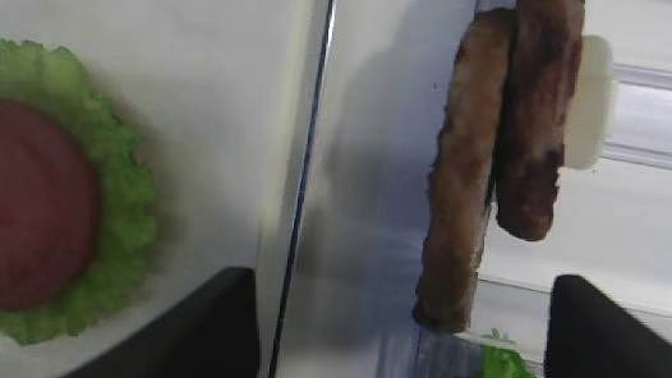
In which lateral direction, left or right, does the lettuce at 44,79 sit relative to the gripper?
Left.
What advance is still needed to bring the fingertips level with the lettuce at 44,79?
0.125 meters.
